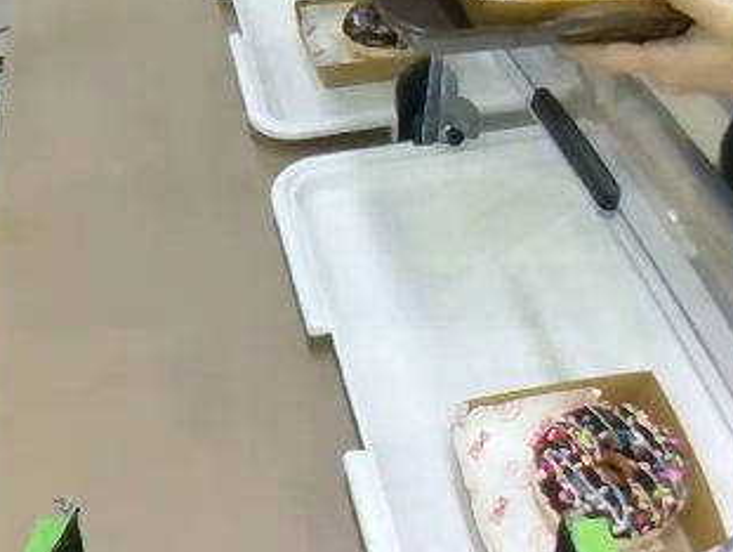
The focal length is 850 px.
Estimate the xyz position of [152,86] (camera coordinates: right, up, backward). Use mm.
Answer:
(-211, 191, -822)

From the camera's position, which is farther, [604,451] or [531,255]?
[531,255]

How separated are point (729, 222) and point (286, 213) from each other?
1.119 ft

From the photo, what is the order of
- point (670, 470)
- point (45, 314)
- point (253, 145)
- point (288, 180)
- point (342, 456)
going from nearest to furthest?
point (670, 470), point (342, 456), point (45, 314), point (288, 180), point (253, 145)

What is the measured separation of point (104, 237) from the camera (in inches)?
26.52

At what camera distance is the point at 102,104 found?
2.636 feet

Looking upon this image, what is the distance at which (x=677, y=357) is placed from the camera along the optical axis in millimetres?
583

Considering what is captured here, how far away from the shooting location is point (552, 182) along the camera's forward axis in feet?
2.34

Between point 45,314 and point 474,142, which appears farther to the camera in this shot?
point 474,142

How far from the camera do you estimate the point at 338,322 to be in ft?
1.96

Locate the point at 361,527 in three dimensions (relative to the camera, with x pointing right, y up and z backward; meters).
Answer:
(-0.001, -0.144, -0.478)

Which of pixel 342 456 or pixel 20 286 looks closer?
pixel 342 456

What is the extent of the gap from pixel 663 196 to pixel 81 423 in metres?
0.39

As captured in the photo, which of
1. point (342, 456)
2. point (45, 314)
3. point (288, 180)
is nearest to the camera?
point (342, 456)

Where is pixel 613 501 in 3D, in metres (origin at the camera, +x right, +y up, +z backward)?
(0.144, -0.127, -0.466)

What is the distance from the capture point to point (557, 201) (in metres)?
0.69

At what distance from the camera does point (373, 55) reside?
81.4 cm

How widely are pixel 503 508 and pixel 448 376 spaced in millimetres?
108

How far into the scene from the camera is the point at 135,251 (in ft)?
2.17

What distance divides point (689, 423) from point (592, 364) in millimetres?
80

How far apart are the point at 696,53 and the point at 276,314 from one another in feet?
1.11

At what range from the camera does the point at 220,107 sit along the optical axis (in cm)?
79.2

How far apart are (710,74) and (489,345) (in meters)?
0.24
